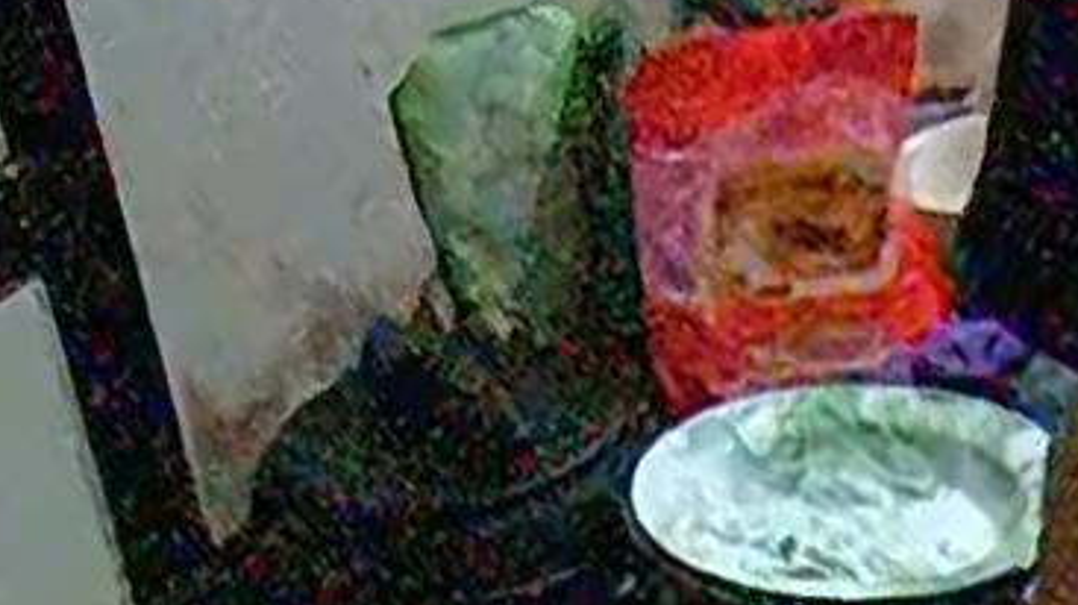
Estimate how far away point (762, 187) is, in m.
1.089
